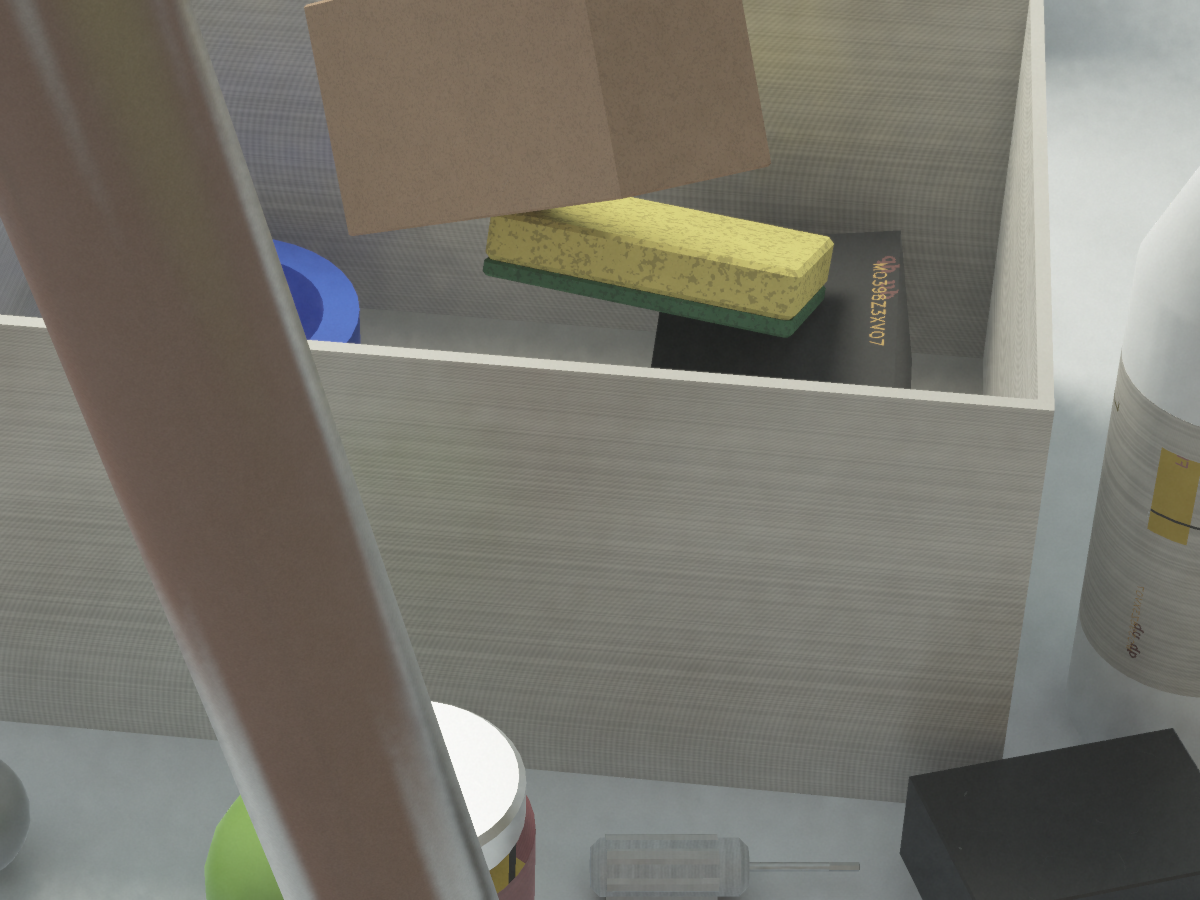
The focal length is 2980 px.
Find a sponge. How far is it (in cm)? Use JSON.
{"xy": [666, 261], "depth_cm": 104.5}
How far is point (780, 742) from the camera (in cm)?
99.4
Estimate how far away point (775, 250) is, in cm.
106.4
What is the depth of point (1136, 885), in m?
0.928
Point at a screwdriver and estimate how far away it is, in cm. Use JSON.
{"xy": [681, 867], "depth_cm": 95.6}
